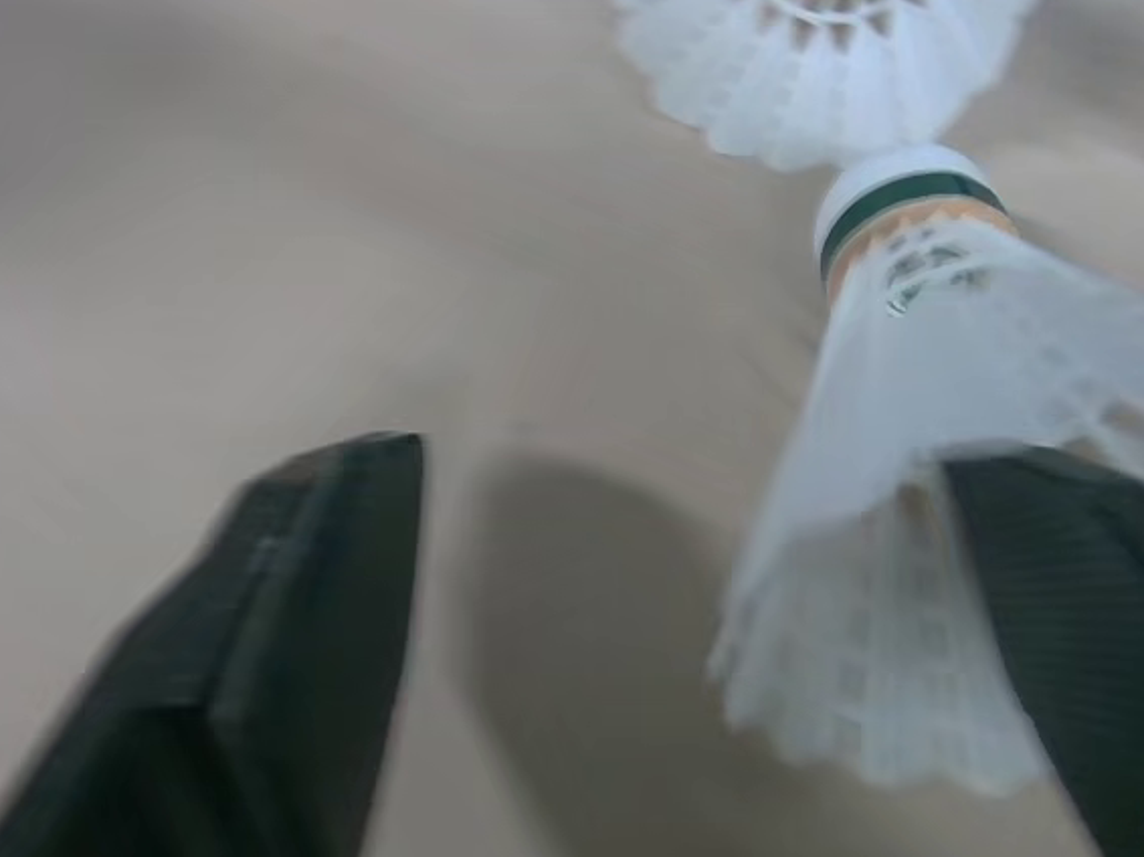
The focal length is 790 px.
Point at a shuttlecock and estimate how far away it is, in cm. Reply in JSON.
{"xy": [811, 29], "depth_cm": 15.3}
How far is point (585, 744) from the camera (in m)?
0.09
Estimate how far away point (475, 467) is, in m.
0.12
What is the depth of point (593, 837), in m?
0.09
